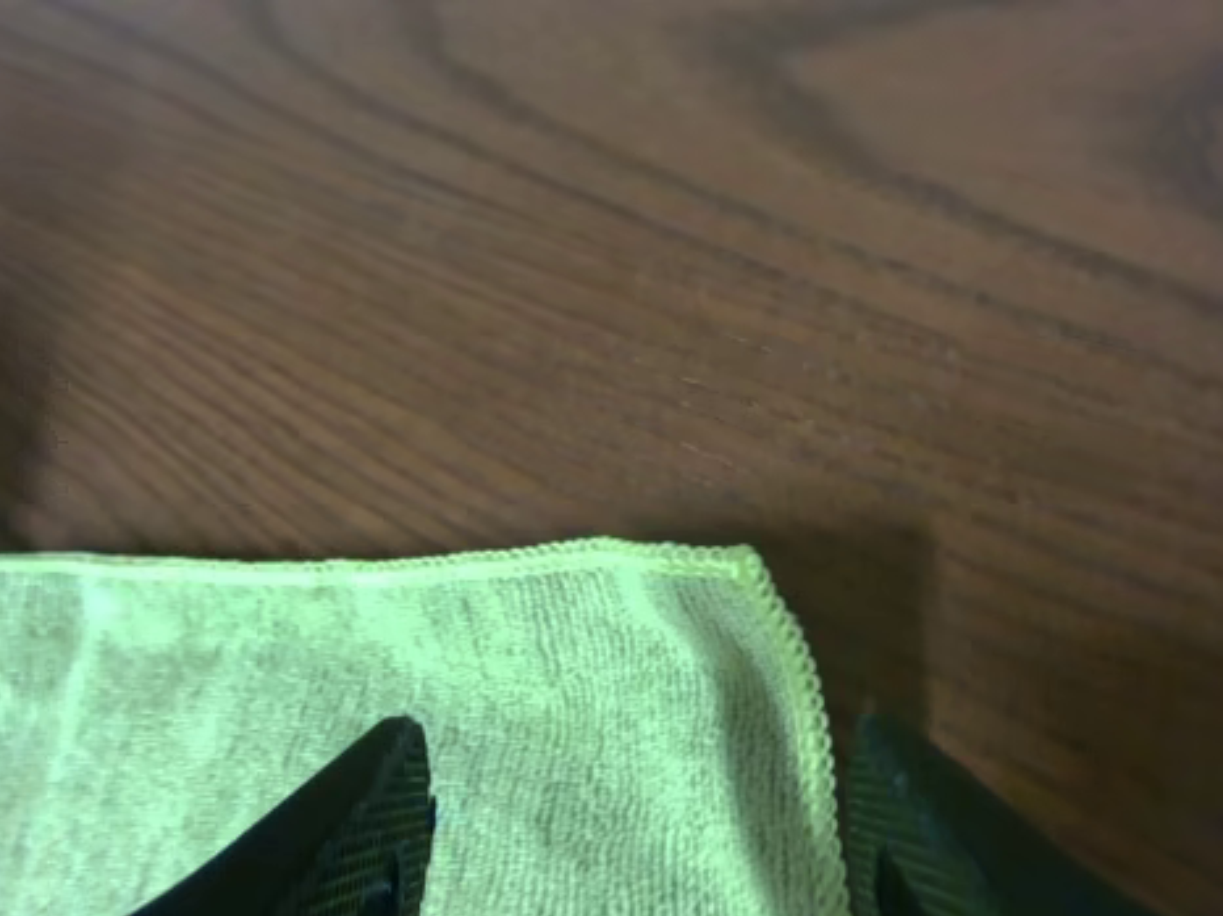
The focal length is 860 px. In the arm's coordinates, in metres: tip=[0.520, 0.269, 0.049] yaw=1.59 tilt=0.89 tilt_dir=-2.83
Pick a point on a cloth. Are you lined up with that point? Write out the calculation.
Cloth: pixel (72, 707)
Spot straight below the gripper: (726, 800)
Gap right in the image ≈ -0.145 m
Gap up in the image ≈ 0.020 m
Image right, in the arm's axes = (cos(yaw), sin(yaw)) = (cos(1.59), sin(1.59)) = (-0.019, 1.000)
Image up, in the arm's axes = (-sin(yaw), cos(yaw)) = (-1.000, -0.019)
Move = gap right * image right + gap up * image up = -0.145 * (-0.019, 1.000) + 0.020 * (-1.000, -0.019) = (-0.017, -0.145) m
Target = tip + move = (0.520, 0.269) + (-0.017, -0.145) = (0.503, 0.124) m
Distance to move = sqrt((-0.017)^2 + (-0.145)^2) = 0.146 m
Lined up (within 0.02 m)? 0.146 >= 0.02, so no
